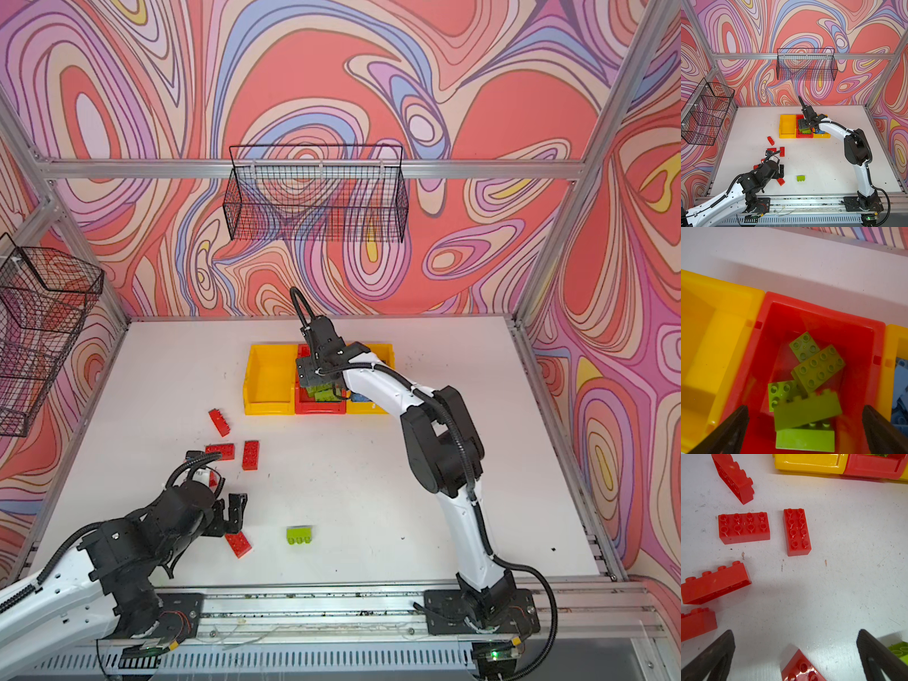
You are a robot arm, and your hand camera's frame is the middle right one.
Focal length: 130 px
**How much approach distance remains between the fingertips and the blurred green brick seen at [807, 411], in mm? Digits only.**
28

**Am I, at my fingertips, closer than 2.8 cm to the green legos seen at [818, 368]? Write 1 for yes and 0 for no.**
0

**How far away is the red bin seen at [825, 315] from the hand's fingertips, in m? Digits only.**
0.080

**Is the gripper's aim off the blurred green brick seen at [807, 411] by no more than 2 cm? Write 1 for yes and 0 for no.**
0

